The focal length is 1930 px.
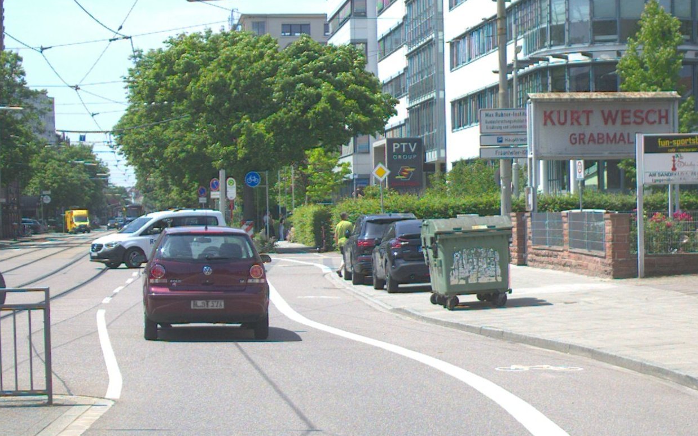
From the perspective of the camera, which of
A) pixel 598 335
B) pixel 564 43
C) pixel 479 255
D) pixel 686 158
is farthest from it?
pixel 564 43

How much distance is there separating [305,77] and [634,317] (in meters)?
53.1

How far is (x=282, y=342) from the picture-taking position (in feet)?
77.3

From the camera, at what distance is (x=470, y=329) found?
26.2m

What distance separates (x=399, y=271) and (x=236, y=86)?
37.1 metres

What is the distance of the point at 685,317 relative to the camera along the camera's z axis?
25.4 m

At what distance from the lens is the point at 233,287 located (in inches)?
949

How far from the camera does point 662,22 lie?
70.9 m

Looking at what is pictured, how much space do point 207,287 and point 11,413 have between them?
9.41 metres

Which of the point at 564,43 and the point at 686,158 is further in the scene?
the point at 564,43

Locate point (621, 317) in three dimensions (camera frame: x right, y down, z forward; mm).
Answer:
(3665, 1330, 25939)

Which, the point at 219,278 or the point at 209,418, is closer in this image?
the point at 209,418

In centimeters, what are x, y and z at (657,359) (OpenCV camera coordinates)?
(311, 141, 1948)

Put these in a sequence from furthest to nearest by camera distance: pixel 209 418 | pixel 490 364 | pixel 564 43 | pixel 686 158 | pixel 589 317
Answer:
pixel 564 43 → pixel 686 158 → pixel 589 317 → pixel 490 364 → pixel 209 418

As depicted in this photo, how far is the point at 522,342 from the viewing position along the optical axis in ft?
77.5

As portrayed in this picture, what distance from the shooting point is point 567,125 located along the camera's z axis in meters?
53.3

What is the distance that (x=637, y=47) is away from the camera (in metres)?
74.1

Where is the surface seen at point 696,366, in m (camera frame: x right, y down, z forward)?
(3.31, 1.41, 18.36)

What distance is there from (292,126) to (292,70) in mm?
2953

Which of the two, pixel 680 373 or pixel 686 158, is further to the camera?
pixel 686 158

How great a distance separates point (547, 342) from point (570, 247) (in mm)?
23020

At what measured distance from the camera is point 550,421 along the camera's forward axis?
14.2m

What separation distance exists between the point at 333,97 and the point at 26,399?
62.6 metres
